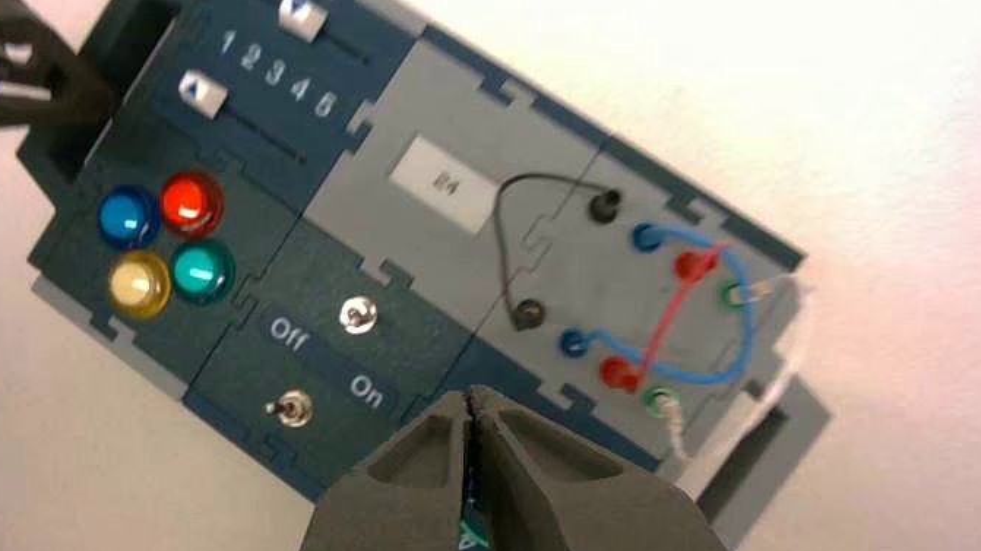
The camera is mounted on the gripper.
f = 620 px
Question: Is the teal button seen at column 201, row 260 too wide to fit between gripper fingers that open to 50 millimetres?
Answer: no

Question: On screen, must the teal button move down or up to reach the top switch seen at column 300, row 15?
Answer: up

